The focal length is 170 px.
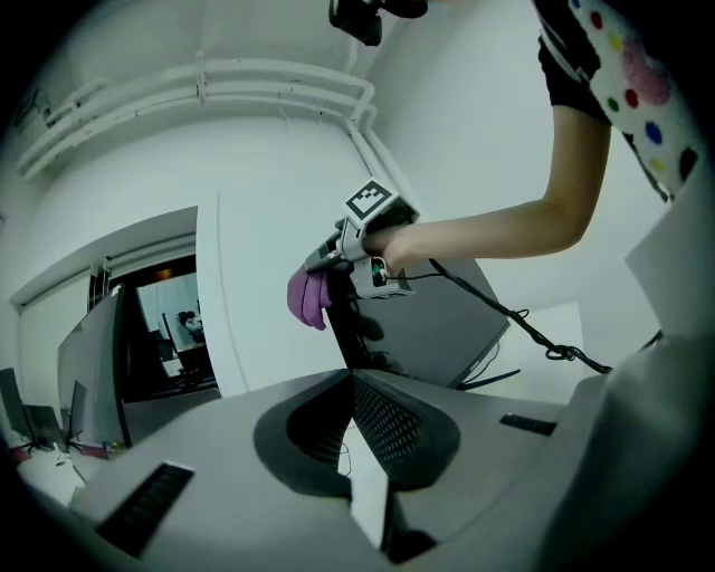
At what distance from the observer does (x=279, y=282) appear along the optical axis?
67.0 centimetres

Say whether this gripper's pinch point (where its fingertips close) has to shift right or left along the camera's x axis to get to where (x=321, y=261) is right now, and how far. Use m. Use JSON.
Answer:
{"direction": "left", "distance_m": 0.061}

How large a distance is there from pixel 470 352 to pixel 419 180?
4.048 feet

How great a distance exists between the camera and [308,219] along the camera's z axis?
0.815m

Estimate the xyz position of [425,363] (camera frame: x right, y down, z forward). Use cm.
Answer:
(15.3, 17.0, 33.6)

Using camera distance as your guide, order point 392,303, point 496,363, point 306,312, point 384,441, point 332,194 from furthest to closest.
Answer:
point 332,194 → point 496,363 → point 392,303 → point 306,312 → point 384,441

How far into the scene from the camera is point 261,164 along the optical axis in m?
0.796

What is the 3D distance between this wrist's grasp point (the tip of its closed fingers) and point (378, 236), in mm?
163

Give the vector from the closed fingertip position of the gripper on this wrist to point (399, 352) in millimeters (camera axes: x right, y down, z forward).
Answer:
(83, 85, 221)

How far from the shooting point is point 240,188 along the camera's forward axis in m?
0.705

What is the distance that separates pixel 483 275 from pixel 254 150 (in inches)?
56.12

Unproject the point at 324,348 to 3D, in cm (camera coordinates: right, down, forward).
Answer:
(-12.7, 25.5, 66.4)

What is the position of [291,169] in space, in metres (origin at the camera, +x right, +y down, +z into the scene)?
(-0.390, -0.710, 0.867)

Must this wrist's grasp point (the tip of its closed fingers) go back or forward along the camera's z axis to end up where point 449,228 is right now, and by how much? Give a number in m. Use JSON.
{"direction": "forward", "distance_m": 0.072}

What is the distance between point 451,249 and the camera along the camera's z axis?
18.5cm

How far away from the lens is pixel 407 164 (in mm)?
1154

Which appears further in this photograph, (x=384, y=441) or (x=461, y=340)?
(x=461, y=340)

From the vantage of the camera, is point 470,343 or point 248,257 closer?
point 470,343

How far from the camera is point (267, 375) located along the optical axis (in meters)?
0.544

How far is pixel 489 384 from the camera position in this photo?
39.4cm

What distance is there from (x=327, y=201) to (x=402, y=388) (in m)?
0.996

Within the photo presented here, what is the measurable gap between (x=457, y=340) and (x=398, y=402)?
0.417 m

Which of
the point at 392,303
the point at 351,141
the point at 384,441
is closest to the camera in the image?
the point at 384,441

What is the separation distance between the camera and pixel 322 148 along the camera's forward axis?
1040 mm

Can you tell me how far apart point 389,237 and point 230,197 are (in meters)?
0.895

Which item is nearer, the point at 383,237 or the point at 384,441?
the point at 384,441

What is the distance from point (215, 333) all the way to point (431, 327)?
0.706m
